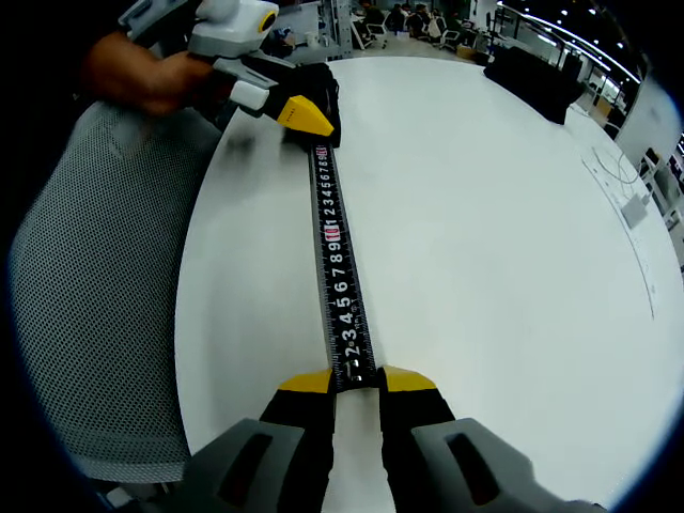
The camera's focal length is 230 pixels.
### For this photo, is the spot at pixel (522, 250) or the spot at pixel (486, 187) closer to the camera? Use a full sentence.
Looking at the spot at pixel (522, 250) and the spot at pixel (486, 187), the camera sits closer to the spot at pixel (522, 250).

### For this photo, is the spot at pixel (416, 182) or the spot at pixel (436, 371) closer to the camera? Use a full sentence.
Looking at the spot at pixel (416, 182) and the spot at pixel (436, 371), the camera sits closer to the spot at pixel (436, 371).

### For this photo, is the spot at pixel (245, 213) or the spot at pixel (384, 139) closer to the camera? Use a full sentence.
Looking at the spot at pixel (245, 213) and the spot at pixel (384, 139), the camera sits closer to the spot at pixel (245, 213).

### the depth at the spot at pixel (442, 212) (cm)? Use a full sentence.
Relative to the camera, the spot at pixel (442, 212) sits at a depth of 16.9 cm.

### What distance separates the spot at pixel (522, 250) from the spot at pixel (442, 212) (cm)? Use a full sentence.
Taking depth into account, the spot at pixel (522, 250) and the spot at pixel (442, 212) are 7.6 cm apart.

